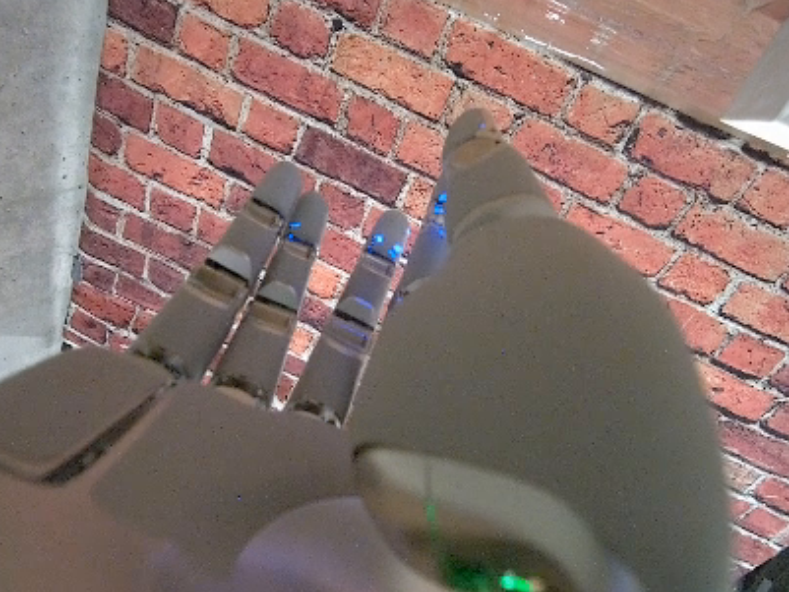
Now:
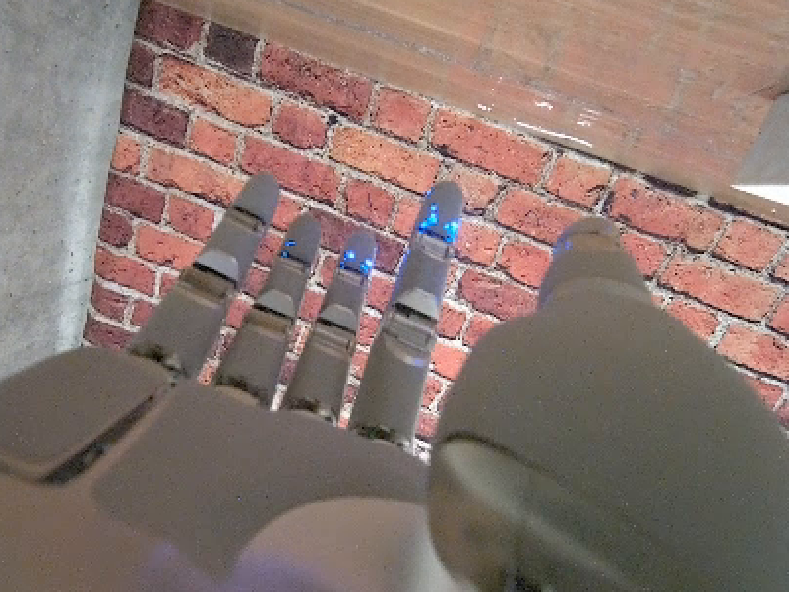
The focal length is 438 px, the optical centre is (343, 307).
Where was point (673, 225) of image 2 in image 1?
[699, 171]
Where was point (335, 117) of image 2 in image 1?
[340, 21]
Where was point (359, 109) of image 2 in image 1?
[367, 14]
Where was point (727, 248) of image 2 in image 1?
[752, 201]
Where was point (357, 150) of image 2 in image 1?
[362, 63]
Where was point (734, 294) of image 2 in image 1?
[752, 250]
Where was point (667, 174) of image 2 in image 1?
[697, 111]
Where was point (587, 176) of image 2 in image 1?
[612, 109]
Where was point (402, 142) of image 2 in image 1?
[413, 56]
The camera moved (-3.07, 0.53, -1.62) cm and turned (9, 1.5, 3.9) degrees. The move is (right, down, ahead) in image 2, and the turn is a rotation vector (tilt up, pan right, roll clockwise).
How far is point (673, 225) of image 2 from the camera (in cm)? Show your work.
Match in image 1: (699, 171)
Lens distortion: small, but non-square pixels can throw off triangulation
Estimated depth ≈ 68.9 cm
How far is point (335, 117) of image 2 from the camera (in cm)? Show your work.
Match in image 1: (340, 21)
Lens distortion: small, but non-square pixels can throw off triangulation
Estimated depth ≈ 70.9 cm
